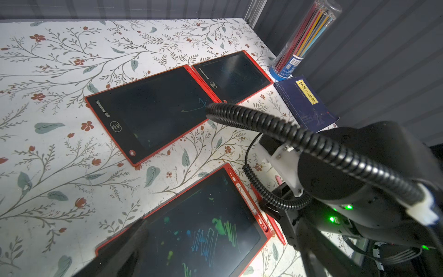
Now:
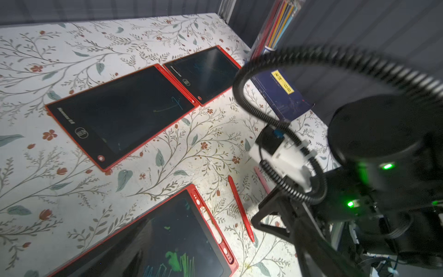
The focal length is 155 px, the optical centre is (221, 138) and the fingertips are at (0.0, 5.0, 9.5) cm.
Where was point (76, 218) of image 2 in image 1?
[107, 209]
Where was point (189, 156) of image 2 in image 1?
[213, 159]
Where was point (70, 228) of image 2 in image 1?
[102, 219]
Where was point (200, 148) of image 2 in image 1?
[224, 152]
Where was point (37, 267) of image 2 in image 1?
[71, 252]
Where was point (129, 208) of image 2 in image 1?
[155, 205]
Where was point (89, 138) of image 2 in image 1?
[122, 132]
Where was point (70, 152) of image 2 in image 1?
[104, 144]
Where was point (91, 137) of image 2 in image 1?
[123, 131]
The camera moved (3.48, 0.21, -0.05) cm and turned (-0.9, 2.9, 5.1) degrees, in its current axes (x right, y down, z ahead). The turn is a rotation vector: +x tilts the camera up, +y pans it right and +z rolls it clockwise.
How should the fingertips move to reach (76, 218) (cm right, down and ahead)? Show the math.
Same point in image 1: (107, 209)
Lens distortion: small
With the camera's turn undone = (107, 209) rotated by (0.9, -2.9, -5.1) degrees = (102, 219)
Shift in x = 102 - 76 = 26 px
Pixels from centre = 102 - 221 = -119 px
Depth = (focal length * move right - pixels from centre * move ahead) / shift = (155 * 3.48 - (-119) * (-0.05)) / 26 = (539.4 - 5.95) / 26 = 533.45 / 26 = 20.5 cm
Right of the camera: about -19.2 cm
Down from the camera: about 10.0 cm
From the fingertips = (right, down, depth) - fingertips = (-19.2, 10.0, 20.5) - (0.0, 5.0, 9.5) = (-19.2, 5.0, 11.0) cm
Between the fingers? no
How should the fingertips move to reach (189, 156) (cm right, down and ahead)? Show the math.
Same point in image 1: (213, 159)
Lens distortion: small
With the camera's turn undone = (213, 159) rotated by (0.9, -2.9, -5.1) degrees = (207, 158)
Shift in x = 207 - 189 = 18 px
Pixels from centre = 207 - 221 = -14 px
Depth = (focal length * move right - pixels from centre * move ahead) / shift = (155 * 3.48 - (-14) * (-0.05)) / 18 = (539.4 - 0.7) / 18 = 538.7 / 18 = 29.9 cm
Right of the camera = (x - centre x) * depth / focal length = (189 - 221) * 29.9 / 155 = -6.2 cm
Down from the camera = (y - centre y) * depth / focal length = (156 - 138) * 29.9 / 155 = 3.5 cm
From the fingertips = (right, down, depth) - fingertips = (-6.2, 3.5, 29.9) - (0.0, 5.0, 9.5) = (-6.2, -1.5, 20.4) cm
Between the fingers? no
